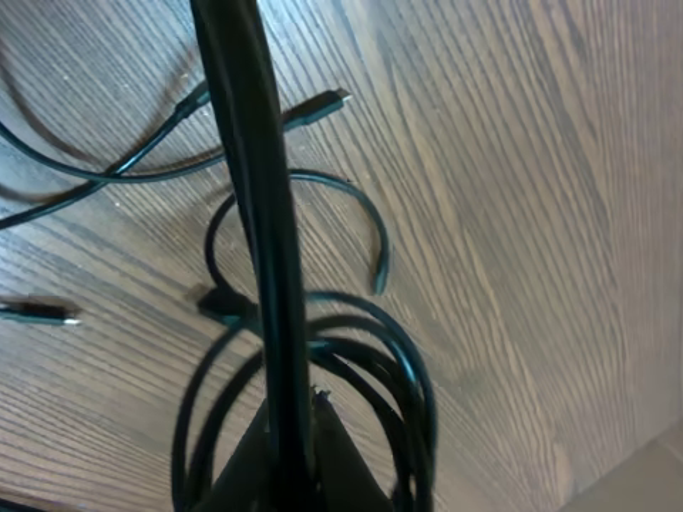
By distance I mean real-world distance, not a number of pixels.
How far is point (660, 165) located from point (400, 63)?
0.937 ft

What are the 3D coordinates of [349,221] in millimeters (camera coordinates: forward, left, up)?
(299, -4, 22)

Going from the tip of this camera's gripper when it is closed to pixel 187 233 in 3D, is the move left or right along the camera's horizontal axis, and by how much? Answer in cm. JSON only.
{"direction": "left", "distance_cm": 7.8}

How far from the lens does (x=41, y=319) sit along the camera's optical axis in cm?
24.2

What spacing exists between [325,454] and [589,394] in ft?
2.102

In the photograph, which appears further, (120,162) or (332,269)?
(332,269)

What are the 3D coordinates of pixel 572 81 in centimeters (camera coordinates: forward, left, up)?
(32.0, -15.3, 11.6)

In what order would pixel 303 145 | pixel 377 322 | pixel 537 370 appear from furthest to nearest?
pixel 537 370
pixel 377 322
pixel 303 145

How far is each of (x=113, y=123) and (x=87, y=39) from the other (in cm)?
3.7

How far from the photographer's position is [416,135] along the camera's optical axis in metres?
0.287

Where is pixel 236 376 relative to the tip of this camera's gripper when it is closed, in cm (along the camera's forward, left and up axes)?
(23.3, 6.7, -5.3)

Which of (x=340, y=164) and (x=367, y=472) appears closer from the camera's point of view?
(x=367, y=472)

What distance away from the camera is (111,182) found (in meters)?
0.222

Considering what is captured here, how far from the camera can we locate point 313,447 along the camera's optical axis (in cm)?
7.0

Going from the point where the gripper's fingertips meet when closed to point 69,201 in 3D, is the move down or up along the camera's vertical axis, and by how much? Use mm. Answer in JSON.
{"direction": "up", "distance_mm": 61}

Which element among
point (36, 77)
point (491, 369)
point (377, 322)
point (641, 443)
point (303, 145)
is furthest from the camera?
point (641, 443)

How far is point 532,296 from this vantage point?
43.5 centimetres

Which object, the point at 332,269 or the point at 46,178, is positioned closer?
the point at 46,178

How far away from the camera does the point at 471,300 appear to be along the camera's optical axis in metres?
0.398

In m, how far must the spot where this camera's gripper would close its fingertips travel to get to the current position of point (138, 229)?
0.183

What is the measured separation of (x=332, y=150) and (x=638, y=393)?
63.4cm

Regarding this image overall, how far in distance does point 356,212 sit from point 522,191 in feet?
0.456

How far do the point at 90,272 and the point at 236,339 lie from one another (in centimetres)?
10.6

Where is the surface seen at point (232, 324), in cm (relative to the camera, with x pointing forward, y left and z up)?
(30.2, 7.3, -4.6)

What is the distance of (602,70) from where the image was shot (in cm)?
32.5

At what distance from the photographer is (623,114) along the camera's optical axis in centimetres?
35.8

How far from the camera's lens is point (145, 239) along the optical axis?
0.245 m
